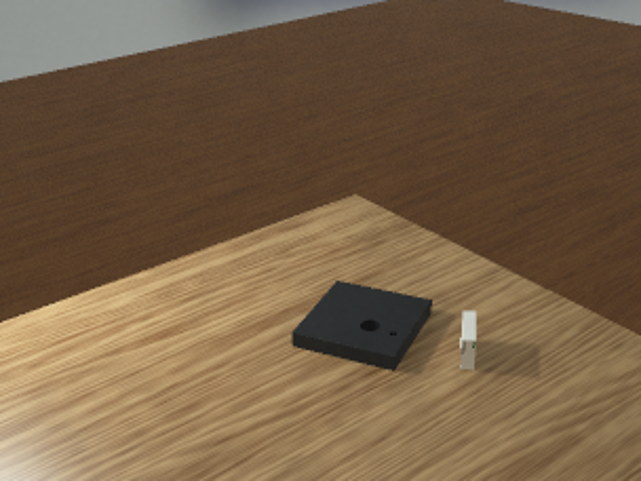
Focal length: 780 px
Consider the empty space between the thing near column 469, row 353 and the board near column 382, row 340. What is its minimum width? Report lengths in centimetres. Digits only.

4.6

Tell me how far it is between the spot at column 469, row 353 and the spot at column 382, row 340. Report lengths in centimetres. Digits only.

9.1

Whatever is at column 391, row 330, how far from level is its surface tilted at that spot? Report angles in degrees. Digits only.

1

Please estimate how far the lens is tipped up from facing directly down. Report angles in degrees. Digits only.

62

